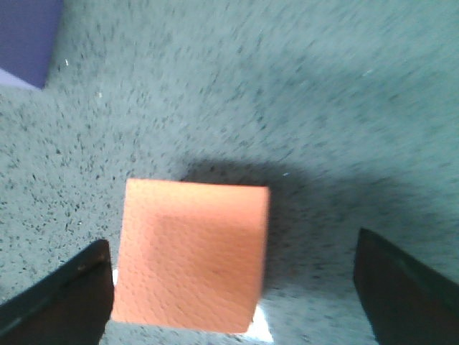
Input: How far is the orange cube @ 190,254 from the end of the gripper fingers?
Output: roughly 32 millimetres
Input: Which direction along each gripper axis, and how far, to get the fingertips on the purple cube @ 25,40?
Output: You'd move 117 millimetres to the left, 65 millimetres up and 113 millimetres forward.
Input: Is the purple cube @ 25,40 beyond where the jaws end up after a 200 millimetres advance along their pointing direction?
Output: No.
